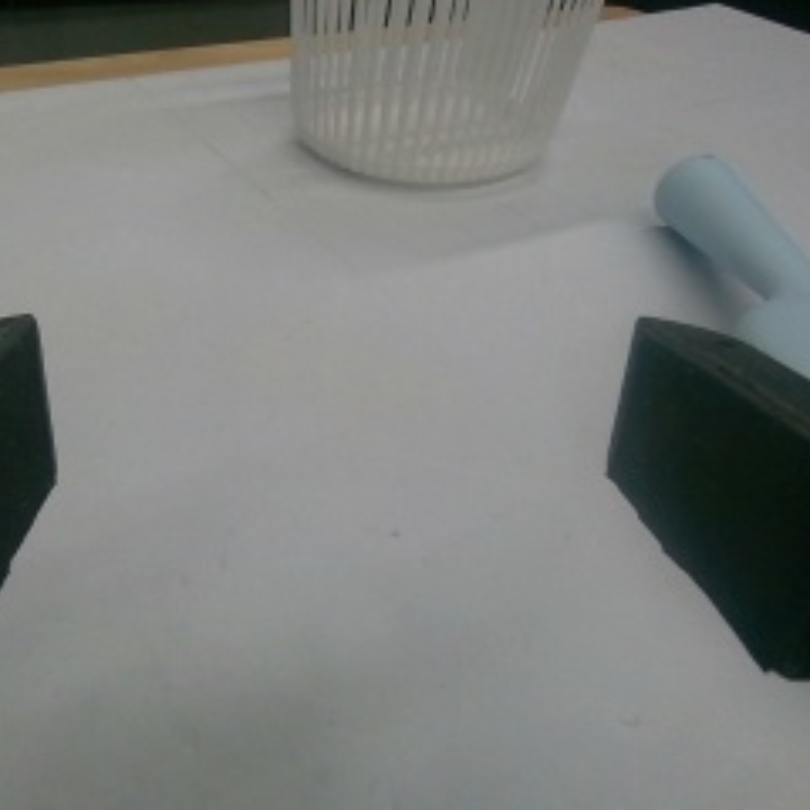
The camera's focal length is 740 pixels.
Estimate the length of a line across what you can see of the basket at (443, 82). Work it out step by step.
Physical size ≈ 12.3 cm
Opposite edges: (291, 92), (568, 92)
Apparent size = 568 - 291 = 277 px
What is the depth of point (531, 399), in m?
0.22
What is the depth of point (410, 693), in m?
0.15
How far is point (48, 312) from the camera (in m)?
0.24
